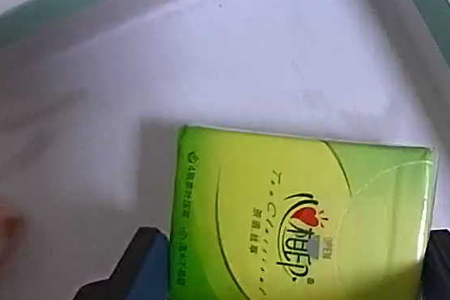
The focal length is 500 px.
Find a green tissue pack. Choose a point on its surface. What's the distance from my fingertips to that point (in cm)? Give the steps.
Where the fingertips would meet: at (291, 242), depth ≈ 12.9 cm
Green tissue pack: at (303, 231), depth ≈ 11.2 cm
Ahead = object depth - fingertip depth = 11.2 - 12.9 = -1.7 cm
Right of the fingertips ≈ 0.2 cm
Down from the fingertips ≈ -0.8 cm
Distance = sqrt(ahead^2 + right^2 + down^2) = sqrt((-1.7)^2 + 0.2^2 + (-0.8)^2) = 1.9 cm
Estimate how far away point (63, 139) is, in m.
0.158
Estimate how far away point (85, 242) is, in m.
0.146
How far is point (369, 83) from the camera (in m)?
0.155
